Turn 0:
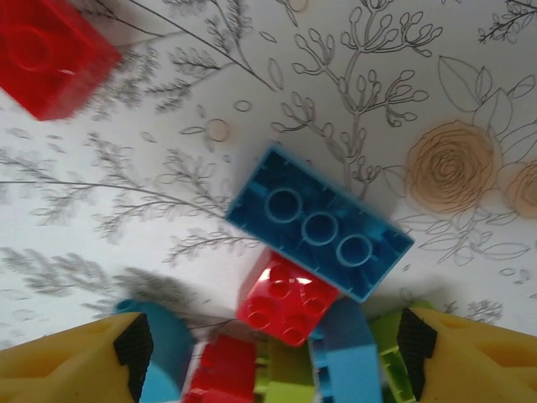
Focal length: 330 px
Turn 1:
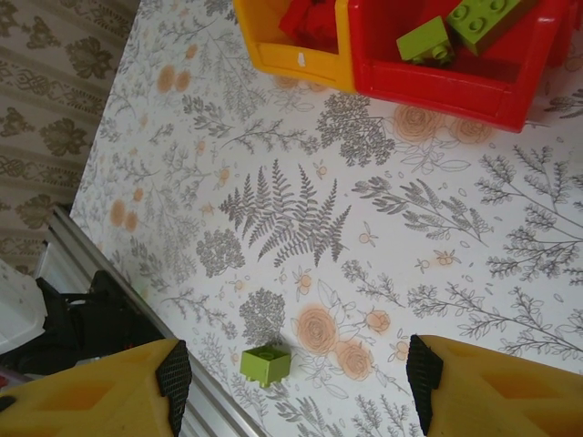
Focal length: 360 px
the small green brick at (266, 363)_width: 4.3 cm
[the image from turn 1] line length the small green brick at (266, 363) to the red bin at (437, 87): 24.5 cm
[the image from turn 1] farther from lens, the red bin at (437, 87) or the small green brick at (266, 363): the small green brick
